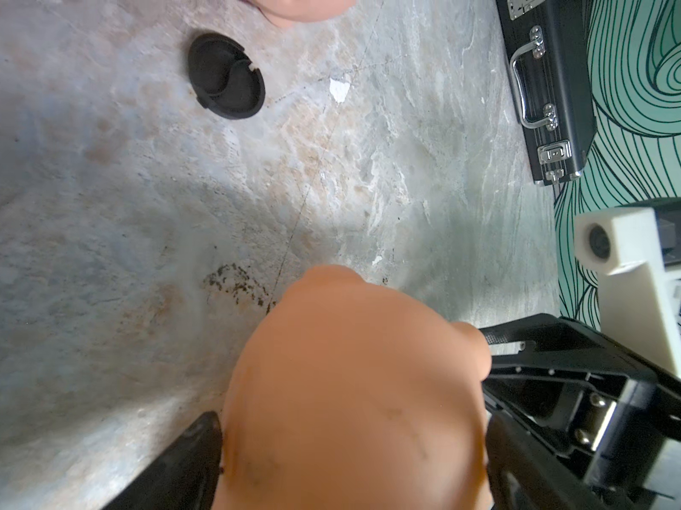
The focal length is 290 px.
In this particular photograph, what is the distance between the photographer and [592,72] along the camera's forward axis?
1.798ft

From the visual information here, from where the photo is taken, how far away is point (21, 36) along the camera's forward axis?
10.4 centimetres

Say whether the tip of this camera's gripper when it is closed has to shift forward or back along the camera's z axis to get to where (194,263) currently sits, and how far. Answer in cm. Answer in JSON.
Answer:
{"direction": "forward", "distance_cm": 4.0}

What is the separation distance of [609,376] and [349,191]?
175 millimetres

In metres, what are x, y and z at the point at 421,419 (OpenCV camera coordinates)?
(0.024, 0.045, 0.082)

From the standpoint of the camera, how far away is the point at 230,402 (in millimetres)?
92

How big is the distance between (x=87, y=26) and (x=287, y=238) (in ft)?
0.37

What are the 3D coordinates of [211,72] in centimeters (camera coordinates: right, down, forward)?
(-6.2, -8.2, 14.0)

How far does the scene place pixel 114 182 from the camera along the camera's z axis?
11.7cm

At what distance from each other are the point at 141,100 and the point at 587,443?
0.26m

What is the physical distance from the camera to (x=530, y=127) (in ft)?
1.39

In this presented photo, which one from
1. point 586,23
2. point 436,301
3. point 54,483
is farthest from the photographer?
point 586,23

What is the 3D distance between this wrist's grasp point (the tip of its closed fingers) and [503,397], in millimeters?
118

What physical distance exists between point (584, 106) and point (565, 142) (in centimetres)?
10.9

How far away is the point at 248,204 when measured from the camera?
0.499ft

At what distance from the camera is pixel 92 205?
0.370ft

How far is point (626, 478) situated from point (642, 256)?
0.350 feet

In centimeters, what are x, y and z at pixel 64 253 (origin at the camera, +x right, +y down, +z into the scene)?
(-10.0, 0.0, 10.7)

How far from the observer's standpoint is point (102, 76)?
0.384 ft

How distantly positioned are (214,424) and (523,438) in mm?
91

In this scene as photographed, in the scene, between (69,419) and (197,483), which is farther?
(69,419)

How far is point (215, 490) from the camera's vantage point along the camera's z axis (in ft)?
0.28

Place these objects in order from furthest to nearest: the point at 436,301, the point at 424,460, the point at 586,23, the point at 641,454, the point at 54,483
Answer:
1. the point at 586,23
2. the point at 436,301
3. the point at 641,454
4. the point at 54,483
5. the point at 424,460

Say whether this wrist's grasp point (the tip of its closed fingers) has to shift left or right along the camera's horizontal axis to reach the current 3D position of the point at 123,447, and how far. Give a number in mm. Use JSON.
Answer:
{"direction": "left", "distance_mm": 88}

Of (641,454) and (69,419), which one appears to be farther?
(641,454)

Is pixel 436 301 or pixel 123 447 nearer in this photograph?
pixel 123 447

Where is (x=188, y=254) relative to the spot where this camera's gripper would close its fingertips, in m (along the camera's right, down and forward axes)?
(-0.072, -0.052, 0.038)
